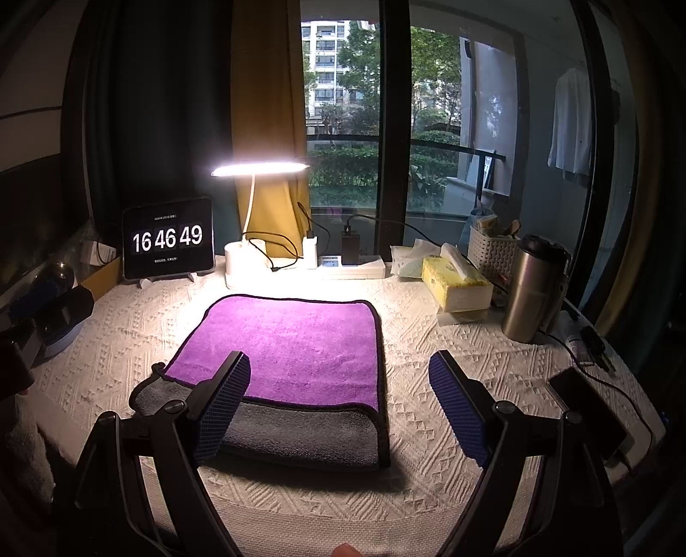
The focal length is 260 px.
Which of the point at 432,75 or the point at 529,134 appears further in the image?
the point at 432,75

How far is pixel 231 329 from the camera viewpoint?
40.0 cm

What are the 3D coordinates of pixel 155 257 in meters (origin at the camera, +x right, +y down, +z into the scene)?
(-0.442, -0.054, 0.525)

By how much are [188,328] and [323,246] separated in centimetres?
36.2

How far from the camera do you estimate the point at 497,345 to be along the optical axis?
1.198ft

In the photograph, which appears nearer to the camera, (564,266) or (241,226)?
(564,266)

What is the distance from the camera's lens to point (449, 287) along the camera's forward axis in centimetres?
39.7

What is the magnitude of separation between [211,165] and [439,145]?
2.01 meters

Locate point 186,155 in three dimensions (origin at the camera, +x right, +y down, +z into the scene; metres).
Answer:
(-0.368, -0.300, 0.509)

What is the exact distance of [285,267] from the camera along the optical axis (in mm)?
612

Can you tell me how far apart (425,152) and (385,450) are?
2640 mm

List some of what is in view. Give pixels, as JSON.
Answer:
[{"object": "white textured cloth", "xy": [450, 343]}]

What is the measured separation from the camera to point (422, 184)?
257.0cm

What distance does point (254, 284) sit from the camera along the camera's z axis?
53.9 cm

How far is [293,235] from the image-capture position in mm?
596

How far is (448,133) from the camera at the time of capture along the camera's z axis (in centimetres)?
236.5

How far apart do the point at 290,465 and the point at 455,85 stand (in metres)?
3.24

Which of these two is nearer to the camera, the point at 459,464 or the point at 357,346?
the point at 459,464
